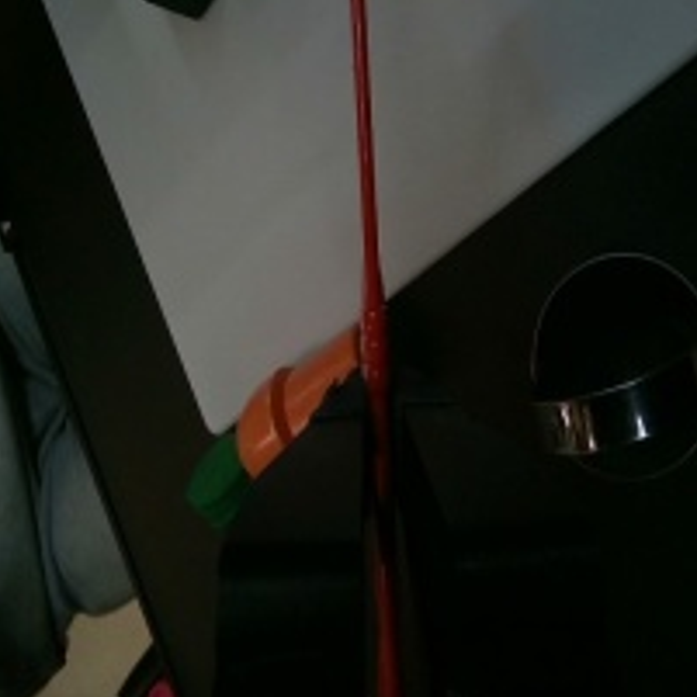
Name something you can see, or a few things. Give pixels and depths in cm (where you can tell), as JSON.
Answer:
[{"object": "metal cutter", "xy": [618, 362]}, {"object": "blade", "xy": [362, 164]}, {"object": "board", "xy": [497, 60], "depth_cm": 20.0}]

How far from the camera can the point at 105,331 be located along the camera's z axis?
0.325 metres

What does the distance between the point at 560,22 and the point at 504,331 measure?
0.283 ft

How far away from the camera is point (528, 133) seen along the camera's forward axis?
19.8cm

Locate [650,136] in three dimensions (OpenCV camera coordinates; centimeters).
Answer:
(10.3, -5.4, 18.1)

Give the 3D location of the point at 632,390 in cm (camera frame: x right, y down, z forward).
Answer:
(7.3, 0.8, 13.9)

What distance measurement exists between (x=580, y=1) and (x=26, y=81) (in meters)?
0.313

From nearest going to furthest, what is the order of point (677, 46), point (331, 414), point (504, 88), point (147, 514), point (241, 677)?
point (241, 677), point (331, 414), point (677, 46), point (504, 88), point (147, 514)

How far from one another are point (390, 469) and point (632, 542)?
137 mm

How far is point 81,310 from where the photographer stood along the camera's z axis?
33.3cm

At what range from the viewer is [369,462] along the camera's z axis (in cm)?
10.2

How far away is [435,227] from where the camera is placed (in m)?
0.220

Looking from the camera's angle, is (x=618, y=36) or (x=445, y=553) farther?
(x=618, y=36)

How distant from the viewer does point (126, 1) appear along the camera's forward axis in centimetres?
27.9

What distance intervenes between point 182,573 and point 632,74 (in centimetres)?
29.8

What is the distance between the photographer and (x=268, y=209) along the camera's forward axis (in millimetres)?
257

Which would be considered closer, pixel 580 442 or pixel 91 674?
pixel 580 442

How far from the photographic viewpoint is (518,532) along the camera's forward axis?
73mm
